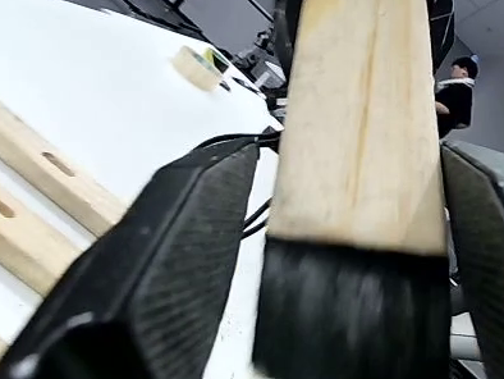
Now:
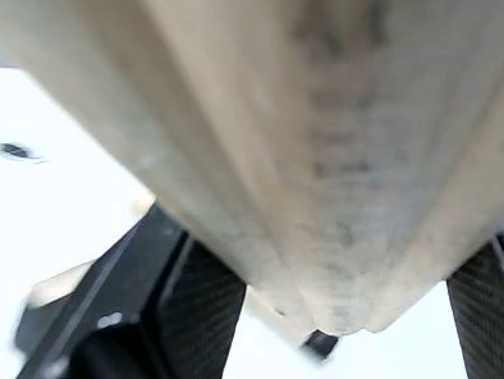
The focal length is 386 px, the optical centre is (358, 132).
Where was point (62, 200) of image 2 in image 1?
out of view
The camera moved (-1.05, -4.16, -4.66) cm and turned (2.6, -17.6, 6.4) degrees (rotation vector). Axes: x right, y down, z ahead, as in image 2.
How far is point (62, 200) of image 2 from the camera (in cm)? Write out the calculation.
Same point in image 1: out of view, so can't triangulate
Depth by eye ≈ 35.7 cm
